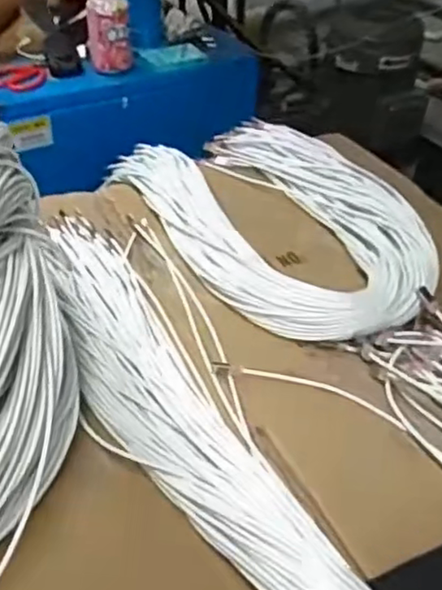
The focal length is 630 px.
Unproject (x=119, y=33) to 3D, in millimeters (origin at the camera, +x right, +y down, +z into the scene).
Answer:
(-154, -393, 953)

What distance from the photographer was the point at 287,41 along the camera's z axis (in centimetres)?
202.6

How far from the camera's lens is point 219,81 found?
1.060 meters

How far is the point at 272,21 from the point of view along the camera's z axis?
2005 millimetres

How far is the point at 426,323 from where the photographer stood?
0.633 metres

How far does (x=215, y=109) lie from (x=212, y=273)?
53.0 centimetres

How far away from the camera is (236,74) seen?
106.9 cm

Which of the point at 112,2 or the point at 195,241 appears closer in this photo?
the point at 195,241

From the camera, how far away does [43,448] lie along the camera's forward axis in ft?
1.357

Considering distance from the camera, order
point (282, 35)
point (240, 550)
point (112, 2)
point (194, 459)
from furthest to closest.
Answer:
point (282, 35)
point (112, 2)
point (194, 459)
point (240, 550)

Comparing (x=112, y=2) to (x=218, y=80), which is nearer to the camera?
(x=112, y=2)

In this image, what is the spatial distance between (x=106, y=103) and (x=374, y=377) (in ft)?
2.118

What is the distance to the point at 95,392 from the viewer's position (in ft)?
1.695

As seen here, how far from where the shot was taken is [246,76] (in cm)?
108.6

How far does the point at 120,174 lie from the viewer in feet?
2.730

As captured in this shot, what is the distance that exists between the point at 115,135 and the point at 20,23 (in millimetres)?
372

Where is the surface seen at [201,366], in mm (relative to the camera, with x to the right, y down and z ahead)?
(-17, 64, 566)

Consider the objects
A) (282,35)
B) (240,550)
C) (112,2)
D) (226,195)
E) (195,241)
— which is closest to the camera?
(240,550)

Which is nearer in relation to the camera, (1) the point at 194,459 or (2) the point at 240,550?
(2) the point at 240,550

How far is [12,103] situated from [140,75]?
20.6 cm

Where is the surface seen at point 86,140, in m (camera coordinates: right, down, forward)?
(-0.212, -0.244, 0.991)

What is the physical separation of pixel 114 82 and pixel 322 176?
406 millimetres

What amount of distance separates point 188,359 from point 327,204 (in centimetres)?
28.6
